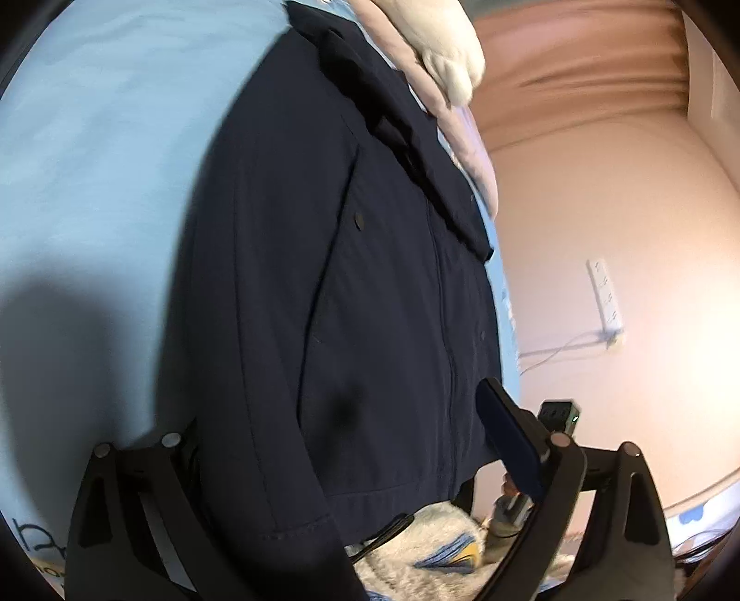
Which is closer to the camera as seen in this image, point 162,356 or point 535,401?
point 162,356

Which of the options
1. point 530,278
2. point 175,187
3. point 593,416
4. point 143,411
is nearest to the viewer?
point 143,411

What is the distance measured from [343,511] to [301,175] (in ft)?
0.65

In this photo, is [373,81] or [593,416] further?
[593,416]

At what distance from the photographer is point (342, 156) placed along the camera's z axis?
20.4cm

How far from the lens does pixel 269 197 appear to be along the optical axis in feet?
0.45

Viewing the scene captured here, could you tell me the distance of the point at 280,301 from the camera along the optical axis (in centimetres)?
13.2

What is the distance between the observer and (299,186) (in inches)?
6.19

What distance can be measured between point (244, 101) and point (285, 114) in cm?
3.2

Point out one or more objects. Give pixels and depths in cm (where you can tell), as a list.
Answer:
- large dark navy coat (332, 259): 17.0 cm
- fluffy rug (426, 555)
- light blue bed sheet (92, 153)

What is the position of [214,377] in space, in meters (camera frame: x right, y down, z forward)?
(-0.047, 0.022, 0.076)

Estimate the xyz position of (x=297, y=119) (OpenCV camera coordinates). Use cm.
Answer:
(-5.2, -13.3, 16.8)

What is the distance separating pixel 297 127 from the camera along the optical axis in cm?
16.6

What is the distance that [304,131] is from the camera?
172 mm

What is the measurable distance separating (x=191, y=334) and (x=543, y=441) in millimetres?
113

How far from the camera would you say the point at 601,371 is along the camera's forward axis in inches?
36.87

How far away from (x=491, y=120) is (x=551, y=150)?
400 millimetres

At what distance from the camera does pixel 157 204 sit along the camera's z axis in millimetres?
98
